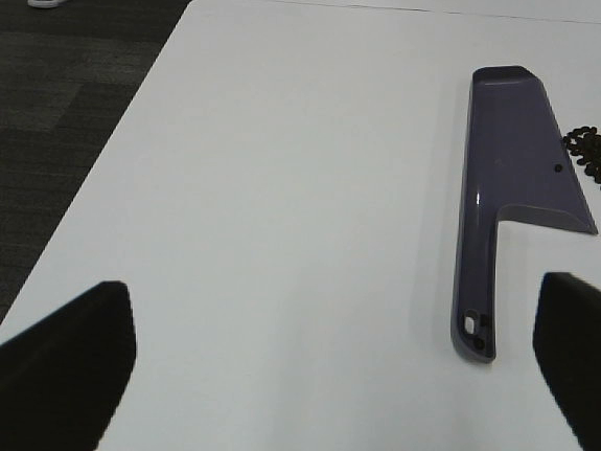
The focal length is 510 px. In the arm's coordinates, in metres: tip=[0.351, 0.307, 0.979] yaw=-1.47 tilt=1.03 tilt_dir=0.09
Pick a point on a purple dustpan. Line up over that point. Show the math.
Purple dustpan: at (511, 149)
Where the gripper would land: below the picture
Error right in the picture: about 0.192 m
Error up in the picture: about 0.293 m
Picture right, in the arm's axes = (cos(yaw), sin(yaw)) = (cos(-1.47), sin(-1.47)) = (0.101, -0.995)
Picture up, in the arm's axes = (-sin(yaw), cos(yaw)) = (0.995, 0.101)
Move = error right * picture right + error up * picture up = 0.192 * (0.101, -0.995) + 0.293 * (0.995, 0.101) = (0.311, -0.161) m
Target = tip + move = (0.351, 0.307) + (0.311, -0.161) = (0.662, 0.146) m
Distance to move = sqrt(0.311^2 + (-0.161)^2) = 0.350 m
Lined up already (within 0.02 m)? 0.350 >= 0.02, so no
